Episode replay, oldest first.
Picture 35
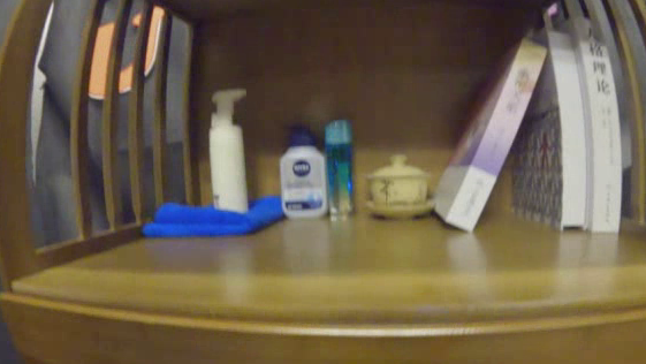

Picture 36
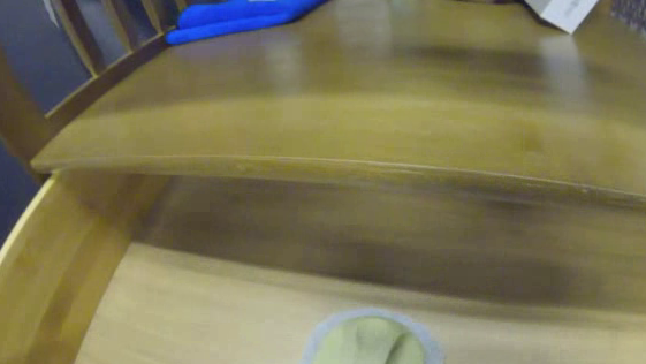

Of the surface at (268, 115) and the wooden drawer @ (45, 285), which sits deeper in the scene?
The farther one is the wooden drawer @ (45, 285).

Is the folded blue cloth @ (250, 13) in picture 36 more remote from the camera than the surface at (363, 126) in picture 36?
Yes.

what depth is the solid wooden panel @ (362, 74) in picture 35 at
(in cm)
Roughly 50.5 cm.

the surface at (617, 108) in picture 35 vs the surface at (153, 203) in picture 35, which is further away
Looks like the surface at (153, 203) in picture 35.

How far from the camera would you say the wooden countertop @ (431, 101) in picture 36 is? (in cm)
16.3 cm or so.

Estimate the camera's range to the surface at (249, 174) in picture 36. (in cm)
Its depth is about 15.3 cm.

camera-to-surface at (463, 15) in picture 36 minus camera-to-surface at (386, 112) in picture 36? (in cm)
10.7 cm farther.

